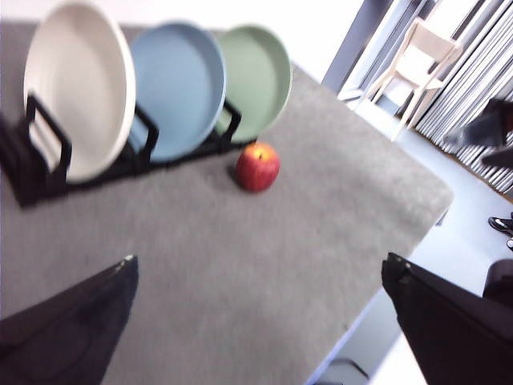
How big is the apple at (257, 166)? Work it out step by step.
Real size ≈ 8.0 cm
Edges: (247, 188), (268, 145)
Size in pixels = √((268 - 247)² + (188 - 145)²) = 48 px
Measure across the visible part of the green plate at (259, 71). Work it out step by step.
Real size ≈ 18.5 cm
Edges: (251, 26), (264, 129)
Size in pixels = √((264 - 251)² + (129 - 26)²) = 104 px
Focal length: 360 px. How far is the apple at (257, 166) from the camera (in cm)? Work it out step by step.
Distance = focal length × real size / size in pixels = 360 × 8.0 / 48 = 60.0 cm
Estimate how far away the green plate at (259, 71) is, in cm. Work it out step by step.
Distance = focal length × real size / size in pixels = 360 × 18.5 / 104 = 64.0 cm
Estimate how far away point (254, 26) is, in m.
0.634
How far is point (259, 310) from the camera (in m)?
0.449
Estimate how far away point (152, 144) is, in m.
0.513
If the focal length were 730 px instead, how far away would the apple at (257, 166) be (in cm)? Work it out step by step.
Distance = focal length × real size / size in pixels = 730 × 8.0 / 48 = 121.7 cm
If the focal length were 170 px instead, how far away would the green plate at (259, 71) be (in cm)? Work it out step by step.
Distance = focal length × real size / size in pixels = 170 × 18.5 / 104 = 30.2 cm
